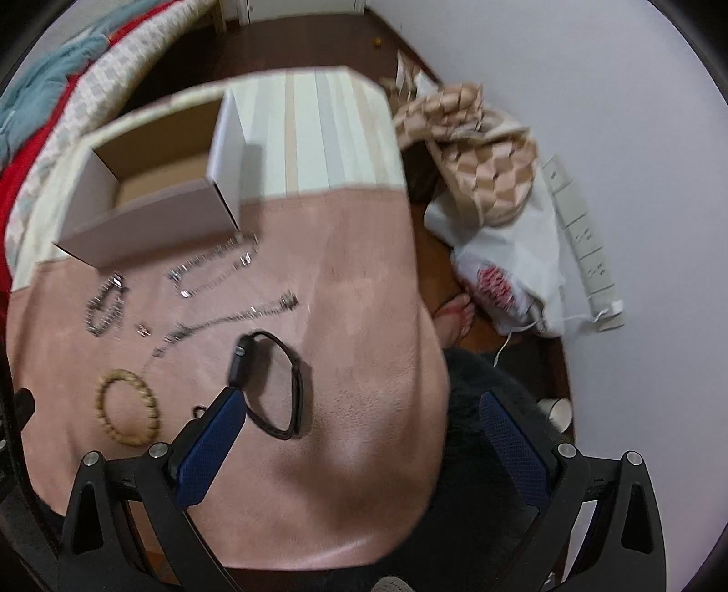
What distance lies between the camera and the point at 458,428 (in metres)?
0.240

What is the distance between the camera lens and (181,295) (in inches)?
7.82

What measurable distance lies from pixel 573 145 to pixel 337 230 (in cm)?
64.9

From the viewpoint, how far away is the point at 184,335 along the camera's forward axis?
0.192 m

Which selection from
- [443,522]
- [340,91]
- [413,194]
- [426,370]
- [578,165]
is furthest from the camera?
[413,194]

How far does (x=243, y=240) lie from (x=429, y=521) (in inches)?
10.83

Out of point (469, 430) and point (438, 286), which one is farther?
point (438, 286)

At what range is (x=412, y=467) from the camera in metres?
0.190

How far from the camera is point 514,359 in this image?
67.7 centimetres

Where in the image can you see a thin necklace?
(228,321)

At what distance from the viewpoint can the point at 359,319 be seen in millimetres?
212

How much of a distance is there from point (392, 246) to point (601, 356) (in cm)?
63.9

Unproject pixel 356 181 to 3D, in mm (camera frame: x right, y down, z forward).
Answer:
(-5, -119, 241)

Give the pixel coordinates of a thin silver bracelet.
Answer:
(214,267)

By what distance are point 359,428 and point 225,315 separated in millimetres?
132

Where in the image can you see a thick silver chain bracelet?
(106, 305)

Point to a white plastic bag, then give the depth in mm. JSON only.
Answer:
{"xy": [514, 273], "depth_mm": 525}

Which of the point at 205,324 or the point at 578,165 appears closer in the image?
the point at 205,324

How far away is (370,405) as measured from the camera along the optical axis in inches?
7.75

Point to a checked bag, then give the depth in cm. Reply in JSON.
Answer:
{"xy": [482, 160], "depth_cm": 56.9}

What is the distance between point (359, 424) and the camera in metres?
0.192

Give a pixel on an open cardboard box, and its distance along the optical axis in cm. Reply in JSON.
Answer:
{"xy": [150, 219], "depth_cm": 16.3}

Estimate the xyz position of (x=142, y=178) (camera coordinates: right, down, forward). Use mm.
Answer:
(-246, -147, 216)
